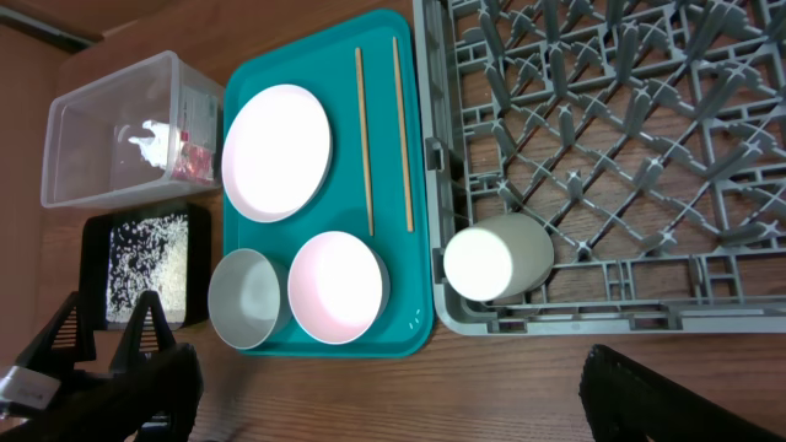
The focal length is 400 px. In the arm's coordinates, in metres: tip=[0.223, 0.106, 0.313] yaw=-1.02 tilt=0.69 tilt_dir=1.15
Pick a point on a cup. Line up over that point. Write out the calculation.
Cup: pixel (491, 260)
Spot straight below the gripper: (529, 295)
Error right in the picture ≈ -0.016 m
Error up in the picture ≈ 0.030 m
Picture right, in the arm's axes = (cos(yaw), sin(yaw)) = (cos(-1.02), sin(-1.02)) = (0.523, -0.852)
Picture up, in the arm's axes = (-sin(yaw), cos(yaw)) = (0.852, 0.523)
Move = error right × picture right + error up × picture up = -0.016 × (0.523, -0.852) + 0.030 × (0.852, 0.523) = (0.017, 0.029) m
Target = tip + move = (0.223, 0.106) + (0.017, 0.029) = (0.240, 0.135) m
Distance to move = √(0.017² + 0.029²) = 0.034 m
Already lined up (within 0.02 m)? 0.034 ≥ 0.02, so no
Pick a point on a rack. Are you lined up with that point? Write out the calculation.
Rack: pixel (590, 147)
Spot straight below the gripper: (529, 295)
Error right in the picture ≈ 0.058 m
Error up in the picture ≈ 0.136 m
Picture right, in the arm's axes = (cos(yaw), sin(yaw)) = (cos(-1.02), sin(-1.02)) = (0.523, -0.852)
Picture up, in the arm's axes = (-sin(yaw), cos(yaw)) = (0.852, 0.523)
Move = error right × picture right + error up × picture up = 0.058 × (0.523, -0.852) + 0.136 × (0.852, 0.523) = (0.146, 0.022) m
Target = tip + move = (0.223, 0.106) + (0.146, 0.022) = (0.369, 0.128) m
Distance to move = √(0.146² + 0.022²) = 0.148 m
Lined up (within 0.02 m)? 0.148 ≥ 0.02, so no
